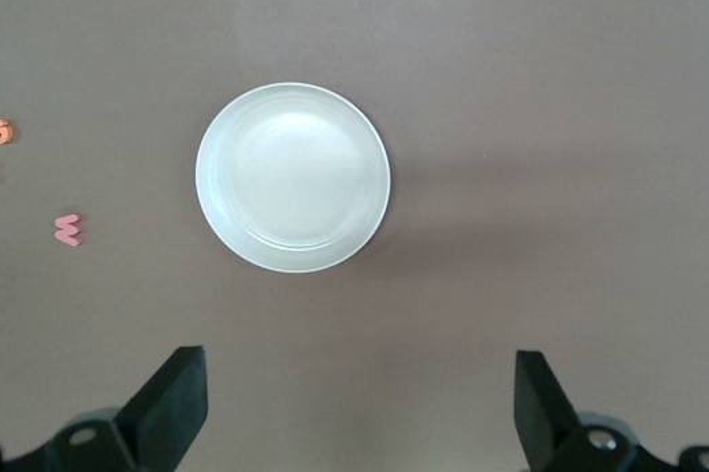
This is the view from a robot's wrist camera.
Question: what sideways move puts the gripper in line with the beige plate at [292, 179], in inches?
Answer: left: 3.9

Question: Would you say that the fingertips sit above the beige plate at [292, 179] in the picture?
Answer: no

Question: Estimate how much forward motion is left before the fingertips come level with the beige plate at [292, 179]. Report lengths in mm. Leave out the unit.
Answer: 395

